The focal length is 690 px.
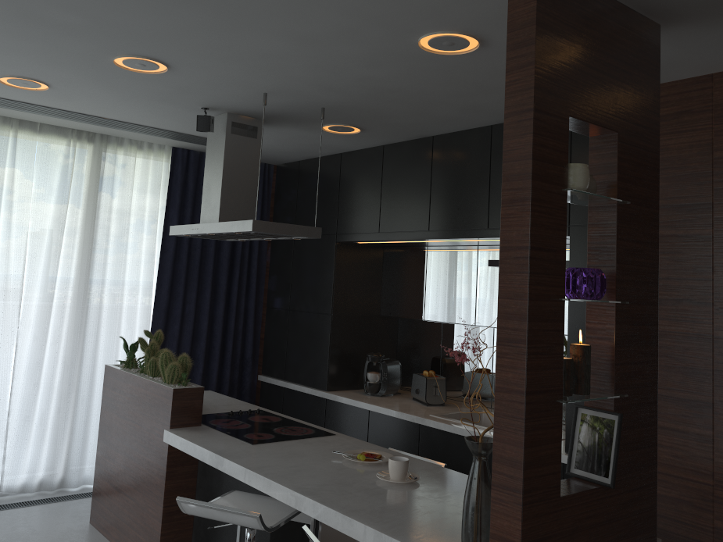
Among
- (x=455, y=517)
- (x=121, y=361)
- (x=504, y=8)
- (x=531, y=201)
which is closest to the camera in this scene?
(x=531, y=201)

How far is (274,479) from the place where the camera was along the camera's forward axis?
112 inches

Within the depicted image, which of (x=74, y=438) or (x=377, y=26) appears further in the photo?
(x=74, y=438)

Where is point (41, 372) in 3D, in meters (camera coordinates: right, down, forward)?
(-2.22, 0.70, 4.93)

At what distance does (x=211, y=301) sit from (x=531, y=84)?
422 centimetres

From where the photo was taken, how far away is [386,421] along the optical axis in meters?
4.66

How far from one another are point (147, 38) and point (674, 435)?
2.83 meters

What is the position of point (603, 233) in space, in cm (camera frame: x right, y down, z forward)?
(80, -12, 226)

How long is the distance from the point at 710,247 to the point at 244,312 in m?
3.86

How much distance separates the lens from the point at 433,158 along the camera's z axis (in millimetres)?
4436

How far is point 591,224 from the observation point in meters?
2.30

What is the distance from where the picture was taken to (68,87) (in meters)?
3.79

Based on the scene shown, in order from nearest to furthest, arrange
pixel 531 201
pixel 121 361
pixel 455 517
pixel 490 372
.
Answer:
pixel 531 201 → pixel 455 517 → pixel 121 361 → pixel 490 372

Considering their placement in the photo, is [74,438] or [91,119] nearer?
[91,119]

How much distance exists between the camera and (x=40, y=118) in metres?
4.63

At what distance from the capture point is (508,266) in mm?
1998

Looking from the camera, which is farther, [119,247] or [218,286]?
[218,286]

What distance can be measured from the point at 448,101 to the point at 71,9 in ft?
6.15

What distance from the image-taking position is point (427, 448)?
14.3 ft

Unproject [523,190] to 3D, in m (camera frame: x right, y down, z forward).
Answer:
(0.47, -0.23, 1.97)

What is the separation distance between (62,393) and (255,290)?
164cm

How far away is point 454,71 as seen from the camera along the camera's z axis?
3.10 metres

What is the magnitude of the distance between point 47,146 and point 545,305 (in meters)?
4.13
